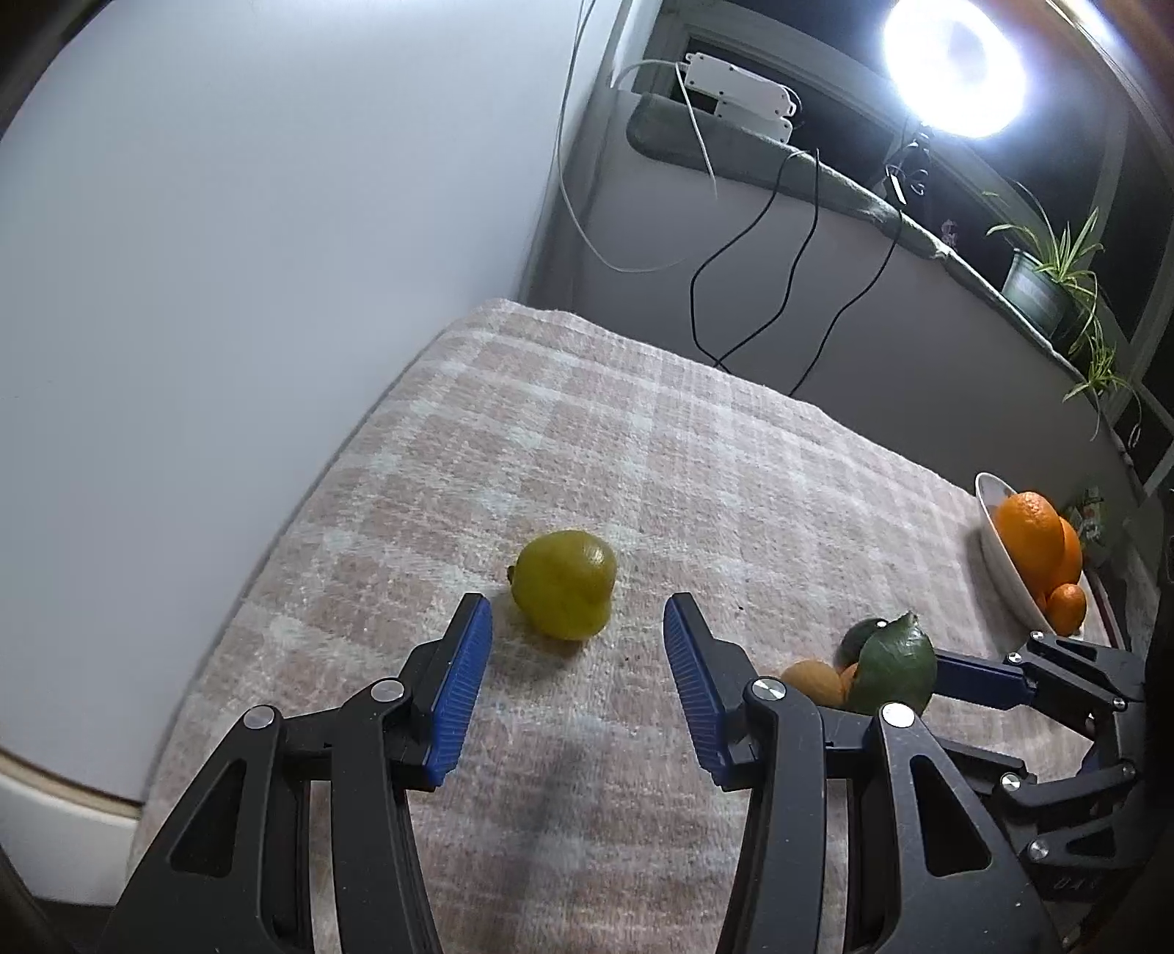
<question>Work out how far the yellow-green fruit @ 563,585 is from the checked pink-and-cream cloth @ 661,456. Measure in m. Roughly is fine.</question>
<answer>About 0.11 meters</answer>
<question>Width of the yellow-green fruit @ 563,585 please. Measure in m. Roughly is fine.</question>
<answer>About 0.03 meters</answer>
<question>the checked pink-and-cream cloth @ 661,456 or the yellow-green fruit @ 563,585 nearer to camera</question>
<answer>The yellow-green fruit</answer>
